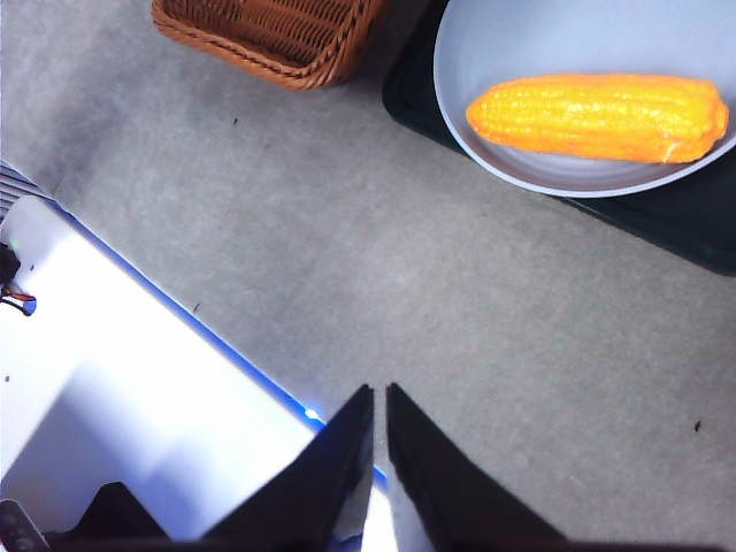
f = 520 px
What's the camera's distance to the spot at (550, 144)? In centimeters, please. 30.2 cm
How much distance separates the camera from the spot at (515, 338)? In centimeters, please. 31.7 cm
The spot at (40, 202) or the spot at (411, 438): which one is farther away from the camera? The spot at (40, 202)
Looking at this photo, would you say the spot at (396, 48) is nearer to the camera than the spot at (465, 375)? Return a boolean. False
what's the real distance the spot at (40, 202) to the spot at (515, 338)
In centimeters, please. 47.4 cm
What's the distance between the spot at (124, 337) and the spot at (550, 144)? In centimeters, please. 36.3 cm
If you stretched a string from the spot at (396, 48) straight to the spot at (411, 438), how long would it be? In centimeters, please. 36.2 cm
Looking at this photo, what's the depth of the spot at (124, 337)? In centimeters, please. 43.6 cm
